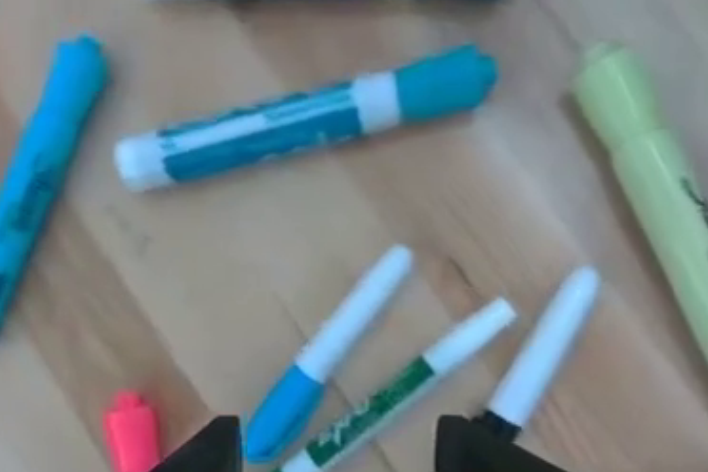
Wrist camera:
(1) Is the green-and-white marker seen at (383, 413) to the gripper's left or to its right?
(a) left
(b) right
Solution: b
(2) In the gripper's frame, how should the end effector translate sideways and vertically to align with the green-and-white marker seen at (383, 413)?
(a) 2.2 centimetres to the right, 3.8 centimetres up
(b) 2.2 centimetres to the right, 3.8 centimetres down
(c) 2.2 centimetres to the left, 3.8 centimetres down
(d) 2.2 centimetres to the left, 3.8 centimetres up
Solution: b
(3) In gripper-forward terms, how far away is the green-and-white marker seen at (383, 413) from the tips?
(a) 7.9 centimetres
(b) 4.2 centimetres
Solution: a
